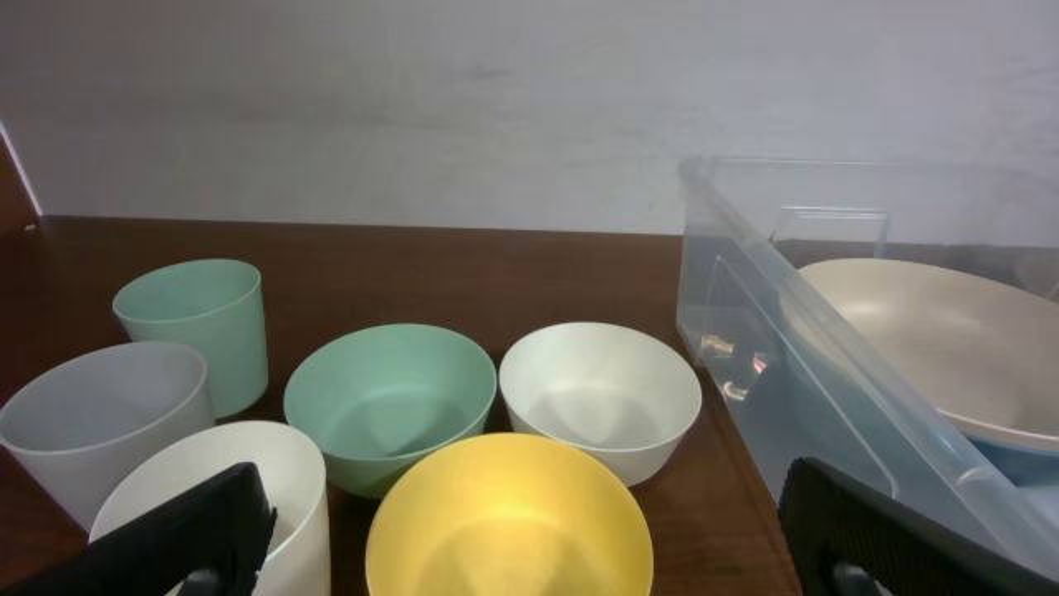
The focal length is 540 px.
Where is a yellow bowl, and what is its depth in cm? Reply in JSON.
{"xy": [508, 520], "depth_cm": 28.3}
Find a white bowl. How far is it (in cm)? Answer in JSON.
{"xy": [601, 389], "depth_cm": 37.8}
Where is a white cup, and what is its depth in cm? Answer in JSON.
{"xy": [116, 404], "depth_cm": 27.5}
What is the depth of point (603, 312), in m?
0.48
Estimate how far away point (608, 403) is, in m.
0.37
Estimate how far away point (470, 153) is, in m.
0.58
